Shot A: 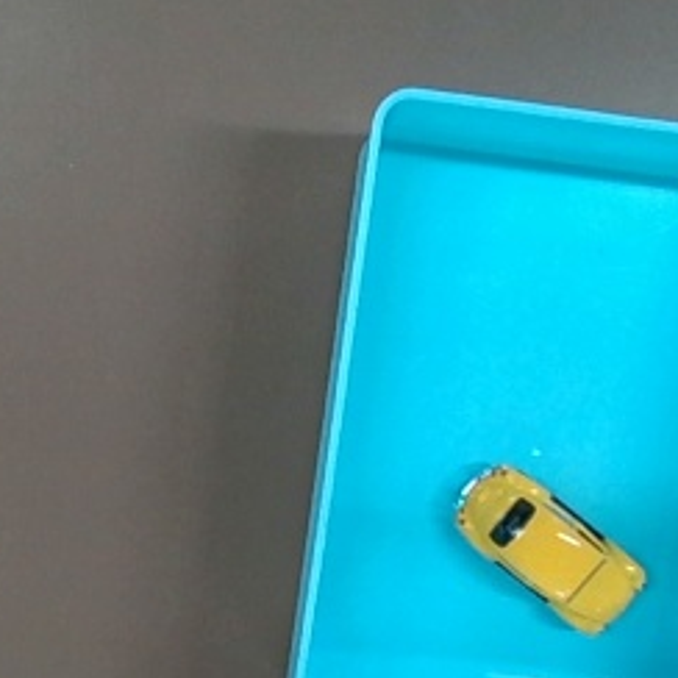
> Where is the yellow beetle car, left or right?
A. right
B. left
A. right
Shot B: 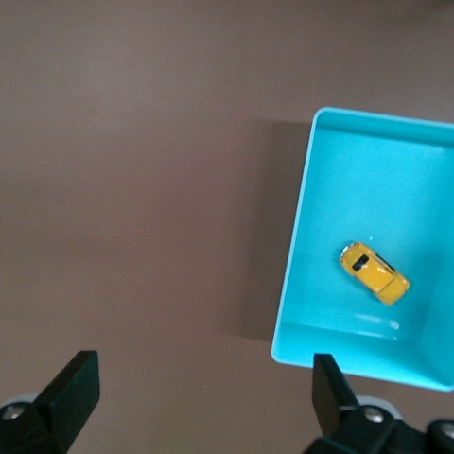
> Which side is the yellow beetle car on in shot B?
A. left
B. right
B. right
